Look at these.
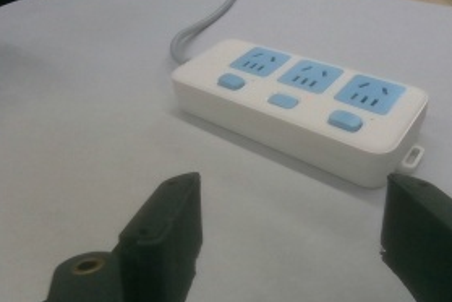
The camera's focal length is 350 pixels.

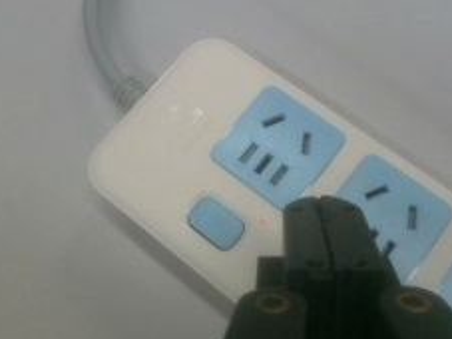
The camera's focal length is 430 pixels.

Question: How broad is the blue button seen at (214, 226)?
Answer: 11 mm.

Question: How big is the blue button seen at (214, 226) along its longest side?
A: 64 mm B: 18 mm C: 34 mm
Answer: B: 18 mm

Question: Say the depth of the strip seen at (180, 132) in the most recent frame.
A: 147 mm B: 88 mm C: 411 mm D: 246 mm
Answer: A: 147 mm

